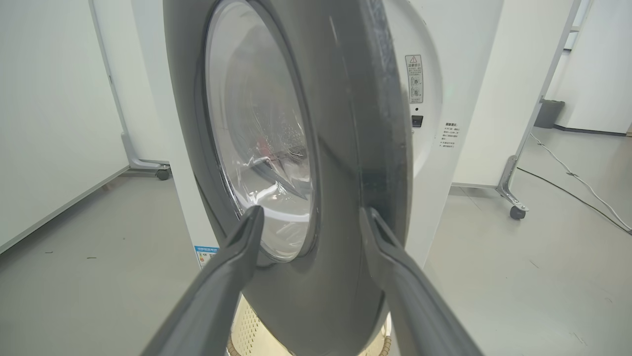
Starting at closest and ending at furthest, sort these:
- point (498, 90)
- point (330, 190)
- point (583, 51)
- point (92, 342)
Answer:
1. point (330, 190)
2. point (92, 342)
3. point (498, 90)
4. point (583, 51)

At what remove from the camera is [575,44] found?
2096mm

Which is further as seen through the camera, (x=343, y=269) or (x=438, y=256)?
(x=438, y=256)

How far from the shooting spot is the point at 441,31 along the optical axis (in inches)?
13.37

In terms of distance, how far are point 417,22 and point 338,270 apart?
1.179 feet

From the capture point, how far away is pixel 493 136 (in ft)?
3.082

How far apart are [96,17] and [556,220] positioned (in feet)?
6.048

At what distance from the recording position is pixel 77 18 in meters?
0.707

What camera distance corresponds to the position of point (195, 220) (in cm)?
51.7

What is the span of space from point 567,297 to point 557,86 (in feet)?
9.016

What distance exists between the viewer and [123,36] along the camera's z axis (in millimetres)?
792

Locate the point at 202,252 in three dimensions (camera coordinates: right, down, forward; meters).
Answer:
(-0.265, 0.185, 0.560)

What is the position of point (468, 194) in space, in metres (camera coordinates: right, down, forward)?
(0.686, 0.093, 1.083)

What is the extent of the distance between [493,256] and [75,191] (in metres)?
1.374

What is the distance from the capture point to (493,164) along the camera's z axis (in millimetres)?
995

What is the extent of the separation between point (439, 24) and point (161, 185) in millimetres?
1095

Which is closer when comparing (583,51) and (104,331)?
(104,331)

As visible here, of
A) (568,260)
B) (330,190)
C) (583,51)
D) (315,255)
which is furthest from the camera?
(583,51)

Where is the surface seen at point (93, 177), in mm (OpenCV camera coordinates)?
(-804, 13, 841)

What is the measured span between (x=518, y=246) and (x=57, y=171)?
149.6cm

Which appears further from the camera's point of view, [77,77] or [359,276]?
[77,77]

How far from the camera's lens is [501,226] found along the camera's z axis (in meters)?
0.877

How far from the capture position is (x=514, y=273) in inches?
26.68
